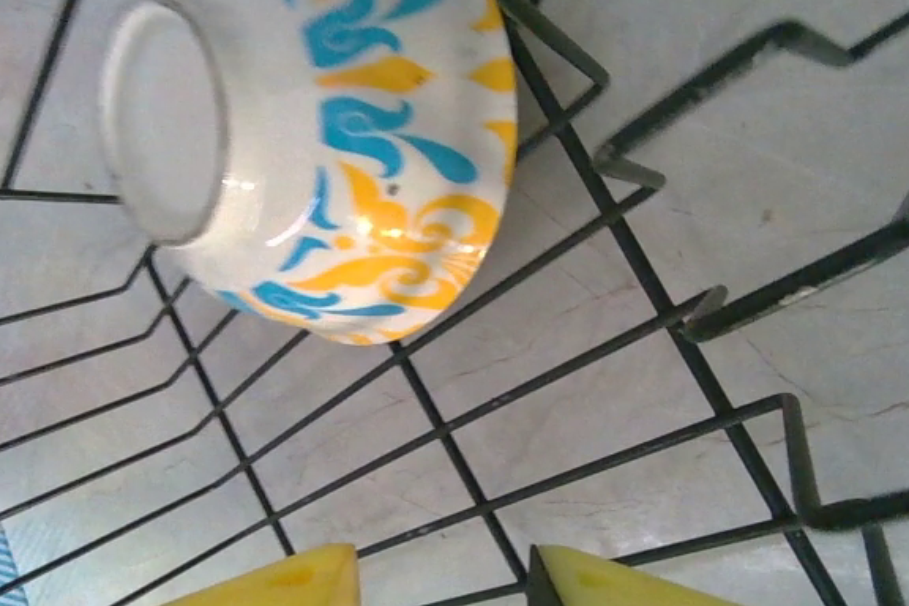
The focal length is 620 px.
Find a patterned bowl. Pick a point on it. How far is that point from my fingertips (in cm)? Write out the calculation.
Where the fingertips would meet: pixel (444, 577), depth ~ 9.3 cm
Patterned bowl: pixel (310, 115), depth ~ 12.4 cm
Forward = object depth - fingertip depth = 12.4 - 9.3 = 3.1 cm
Right of the fingertips ~ -2.6 cm
Down from the fingertips ~ -8.1 cm
Total distance = sqrt(forward**2 + right**2 + down**2) = sqrt(3.1**2 + (-2.6)**2 + (-8.1)**2) = 9.1 cm
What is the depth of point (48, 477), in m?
0.47
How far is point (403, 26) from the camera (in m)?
0.13
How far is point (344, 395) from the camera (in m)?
0.22
